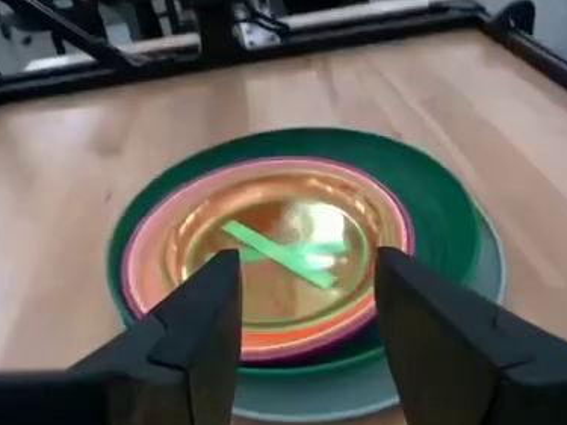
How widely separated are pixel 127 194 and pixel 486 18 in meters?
0.529

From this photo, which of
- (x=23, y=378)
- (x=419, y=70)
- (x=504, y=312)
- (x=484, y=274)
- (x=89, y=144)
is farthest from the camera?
(x=419, y=70)

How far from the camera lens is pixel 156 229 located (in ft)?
1.146

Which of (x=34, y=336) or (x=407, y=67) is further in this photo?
(x=407, y=67)

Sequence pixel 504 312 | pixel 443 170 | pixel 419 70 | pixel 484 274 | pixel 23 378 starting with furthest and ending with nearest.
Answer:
pixel 419 70 → pixel 443 170 → pixel 484 274 → pixel 504 312 → pixel 23 378

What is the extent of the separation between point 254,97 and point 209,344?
549 millimetres

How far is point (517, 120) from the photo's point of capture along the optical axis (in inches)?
18.93

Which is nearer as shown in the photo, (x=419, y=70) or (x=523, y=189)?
(x=523, y=189)

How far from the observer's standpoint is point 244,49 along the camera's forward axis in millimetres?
679

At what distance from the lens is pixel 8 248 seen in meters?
0.410

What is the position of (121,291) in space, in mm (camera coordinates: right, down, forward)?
(-103, 50, 309)

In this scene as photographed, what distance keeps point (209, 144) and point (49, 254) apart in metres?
0.196

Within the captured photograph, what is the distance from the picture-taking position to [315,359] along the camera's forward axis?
0.254m

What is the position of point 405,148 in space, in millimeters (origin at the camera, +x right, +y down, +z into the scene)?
(96, -51, 394)

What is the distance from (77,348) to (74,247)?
0.366ft

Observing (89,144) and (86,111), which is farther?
(86,111)

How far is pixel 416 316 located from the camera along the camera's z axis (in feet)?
0.277

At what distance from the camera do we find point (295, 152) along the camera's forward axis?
0.426 metres

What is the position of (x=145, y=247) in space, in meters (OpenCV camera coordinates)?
(-0.095, 0.024, 0.336)

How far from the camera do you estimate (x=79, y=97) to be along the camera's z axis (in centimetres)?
66.7

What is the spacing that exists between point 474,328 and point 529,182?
377 millimetres

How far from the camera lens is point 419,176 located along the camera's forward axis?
37.6cm

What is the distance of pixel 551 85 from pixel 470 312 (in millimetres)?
543
